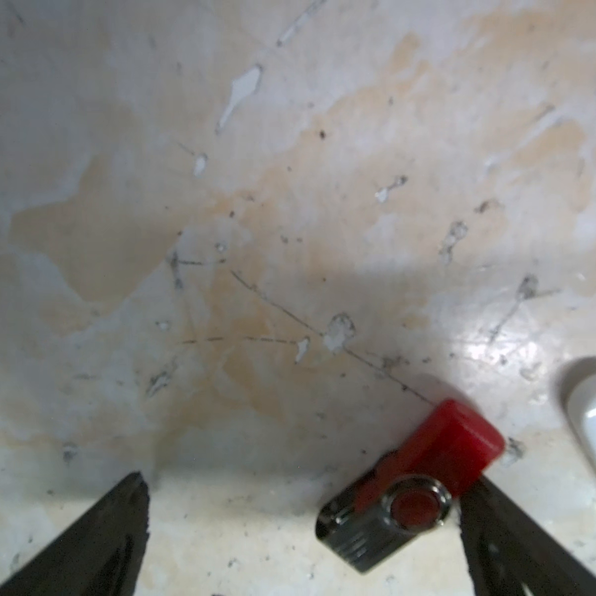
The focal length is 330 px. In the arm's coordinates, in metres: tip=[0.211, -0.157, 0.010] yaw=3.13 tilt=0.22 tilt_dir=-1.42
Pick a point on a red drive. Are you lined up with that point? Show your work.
Red drive: pixel (396, 503)
Going straight down, the gripper lands at: (315, 481)
Offset right in the picture ≈ 0.021 m
Offset up in the picture ≈ 0.005 m, ignoring height (the point only appears below the landing spot because of the viewpoint)
Picture right, in the arm's axes = (cos(yaw), sin(yaw)) = (cos(3.13), sin(3.13)) = (-1.000, 0.012)
Picture up, in the arm's axes = (-sin(yaw), cos(yaw)) = (-0.012, -1.000)
Move = offset right × picture right + offset up × picture up = 0.021 × (-1.000, 0.012) + 0.005 × (-0.012, -1.000) = (-0.021, -0.005) m
Goal = tip + move = (0.211, -0.157) + (-0.021, -0.005) = (0.190, -0.162) m
Distance to move = √((-0.021)² + (-0.005)²) = 0.022 m
Lined up (within 0.02 m)? 0.022 ≥ 0.02, so no
